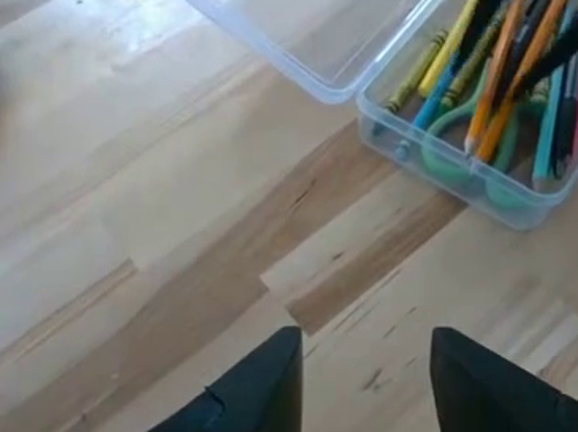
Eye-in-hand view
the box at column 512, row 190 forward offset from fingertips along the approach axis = 192 mm
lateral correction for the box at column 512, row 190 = 95 mm to the right
